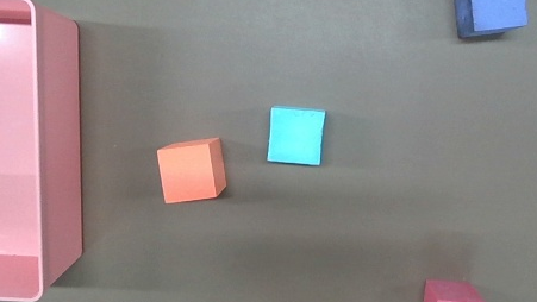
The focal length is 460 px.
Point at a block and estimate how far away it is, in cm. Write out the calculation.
Pixel: (191, 165)
Edges: (161, 175), (222, 166)
Size in pixels = sqrt((222 - 161)^2 + (175 - 166)^2) = 62 px
Physical size ≈ 6.9 cm
Distance from the camera = focal length * physical size / size in pixels = 460 * 6.9 / 62 = 51.2 cm
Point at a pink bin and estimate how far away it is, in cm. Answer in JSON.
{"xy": [6, 52], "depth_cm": 55.8}
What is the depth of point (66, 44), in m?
0.523
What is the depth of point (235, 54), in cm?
56.1
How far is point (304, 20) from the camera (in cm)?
55.6
